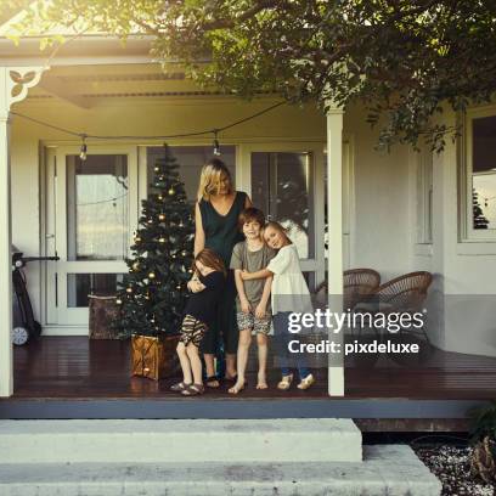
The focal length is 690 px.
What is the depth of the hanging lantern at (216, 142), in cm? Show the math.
Endpoints: (215, 128), (217, 156)
Actual size: about 30.7 cm
Apparent size = sqrt((217 - 215)^2 + (156 - 128)^2) = 28 px
Distance from the camera = focal length * actual size / apparent size = 690 * 30.7 / 28 = 756.5 cm
